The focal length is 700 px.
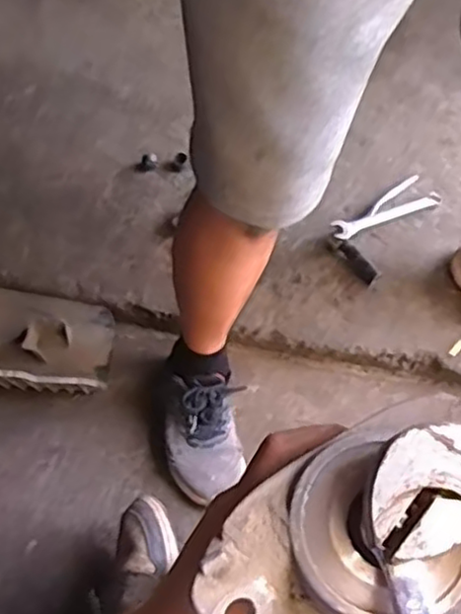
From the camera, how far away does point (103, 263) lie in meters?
1.169

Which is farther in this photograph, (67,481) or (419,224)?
(419,224)

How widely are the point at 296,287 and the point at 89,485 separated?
0.462 m

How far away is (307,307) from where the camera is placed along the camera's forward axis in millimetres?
1148

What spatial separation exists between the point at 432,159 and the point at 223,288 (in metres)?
0.641

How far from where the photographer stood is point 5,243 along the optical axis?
116.9 centimetres

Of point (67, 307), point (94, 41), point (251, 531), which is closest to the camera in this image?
point (251, 531)

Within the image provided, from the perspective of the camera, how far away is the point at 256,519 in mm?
246

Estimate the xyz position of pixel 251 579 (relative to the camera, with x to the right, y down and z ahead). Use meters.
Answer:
(0.008, 0.097, 0.237)

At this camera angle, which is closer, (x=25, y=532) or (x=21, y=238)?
(x=25, y=532)

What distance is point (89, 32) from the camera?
1.240 m

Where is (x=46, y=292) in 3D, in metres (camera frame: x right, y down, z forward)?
(-0.298, -0.021, 1.128)

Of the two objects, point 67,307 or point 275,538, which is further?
point 67,307

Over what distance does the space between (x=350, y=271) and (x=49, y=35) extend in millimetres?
648

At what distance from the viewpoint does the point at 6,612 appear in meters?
0.859

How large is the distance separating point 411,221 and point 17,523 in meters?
0.826

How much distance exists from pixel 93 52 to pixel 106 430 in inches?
25.11

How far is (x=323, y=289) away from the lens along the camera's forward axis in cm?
116.4

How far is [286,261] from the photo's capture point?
1.190 metres

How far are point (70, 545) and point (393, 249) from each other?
71.3 cm

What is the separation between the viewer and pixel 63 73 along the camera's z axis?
1.256 m

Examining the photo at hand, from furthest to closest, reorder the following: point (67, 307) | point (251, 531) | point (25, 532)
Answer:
point (67, 307)
point (25, 532)
point (251, 531)

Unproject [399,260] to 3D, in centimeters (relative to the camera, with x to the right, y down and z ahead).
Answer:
(28.0, -7.3, 120.4)
